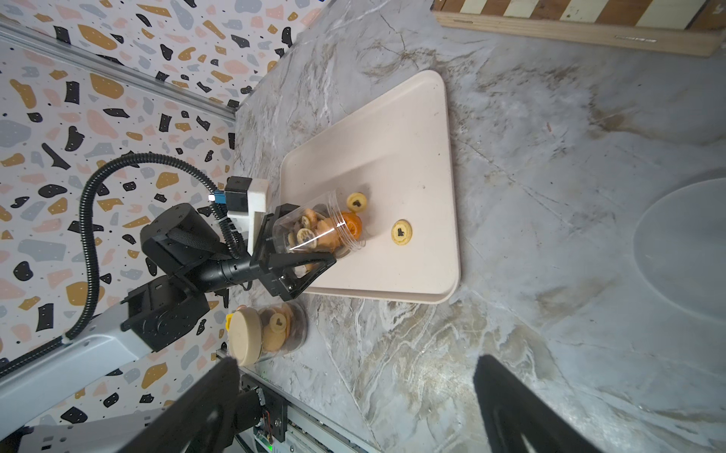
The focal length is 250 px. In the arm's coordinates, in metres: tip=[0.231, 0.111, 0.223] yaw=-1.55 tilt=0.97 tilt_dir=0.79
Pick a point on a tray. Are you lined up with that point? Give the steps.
Tray: pixel (381, 154)
Spot straight below the gripper: (515, 311)
Offset right in the image ≈ -0.151 m
Offset up in the image ≈ 0.188 m
Image right, in the arm's axes = (cos(yaw), sin(yaw)) = (cos(-1.55), sin(-1.55)) = (0.021, -1.000)
Image up, in the arm's axes = (-sin(yaw), cos(yaw)) = (1.000, 0.021)
Move = offset right * image right + offset up * image up = -0.151 * (0.021, -1.000) + 0.188 * (1.000, 0.021) = (0.185, 0.155) m
Target = tip + move = (0.231, 0.111) + (0.185, 0.155) = (0.416, 0.266) m
Distance to move = sqrt(0.185^2 + 0.155^2) = 0.241 m
Lined up (within 0.02 m)? 0.241 >= 0.02, so no
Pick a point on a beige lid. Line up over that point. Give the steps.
Beige lid: pixel (245, 326)
Spot straight below the gripper: (515, 311)
Offset right in the image ≈ -0.340 m
Offset up in the image ≈ -0.047 m
Image right, in the arm's axes = (cos(yaw), sin(yaw)) = (cos(-1.55), sin(-1.55)) = (0.021, -1.000)
Image up, in the arm's axes = (-sin(yaw), cos(yaw)) = (1.000, 0.021)
Move = offset right * image right + offset up * image up = -0.340 * (0.021, -1.000) + (-0.047) * (1.000, 0.021) = (-0.054, 0.339) m
Target = tip + move = (0.231, 0.111) + (-0.054, 0.339) = (0.177, 0.450) m
Distance to move = sqrt((-0.054)^2 + 0.339^2) = 0.343 m
Lined up to begin with (within 0.02 m)? 0.343 >= 0.02, so no
